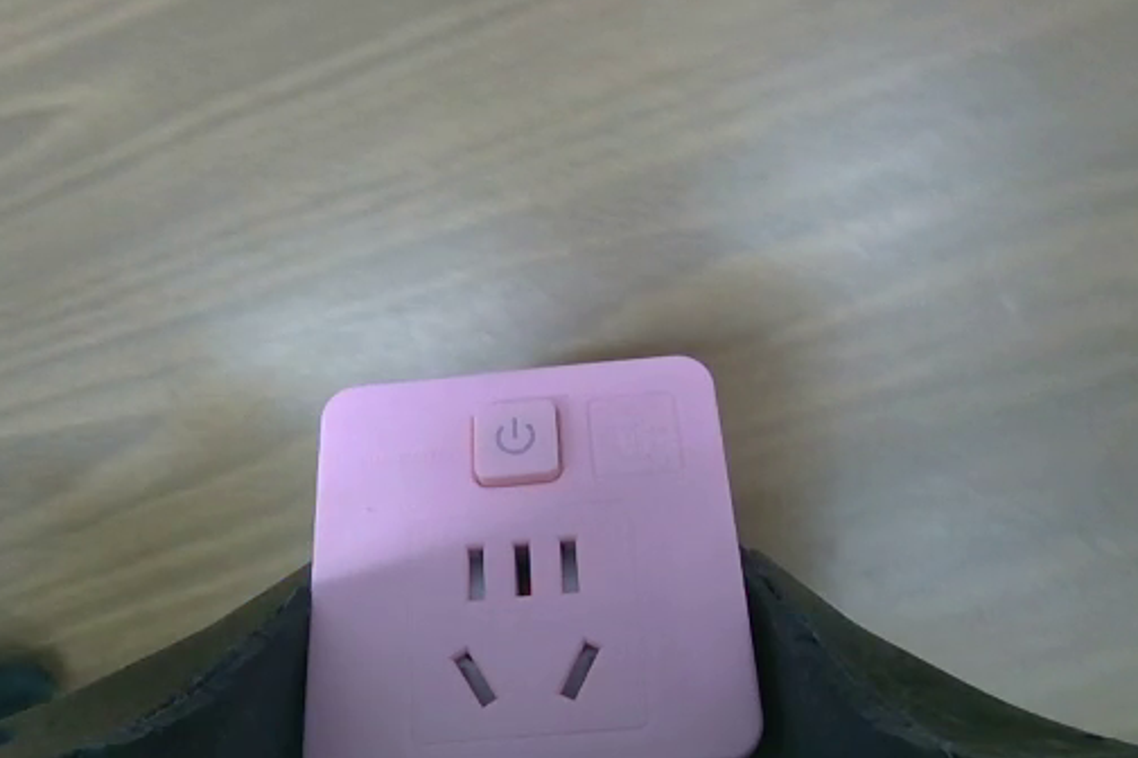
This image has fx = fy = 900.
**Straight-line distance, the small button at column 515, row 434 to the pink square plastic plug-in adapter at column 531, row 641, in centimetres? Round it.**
3 centimetres

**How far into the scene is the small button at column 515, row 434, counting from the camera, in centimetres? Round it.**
13 centimetres

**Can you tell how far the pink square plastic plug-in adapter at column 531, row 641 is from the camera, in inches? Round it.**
5 inches

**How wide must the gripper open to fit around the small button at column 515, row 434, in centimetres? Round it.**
1 centimetre

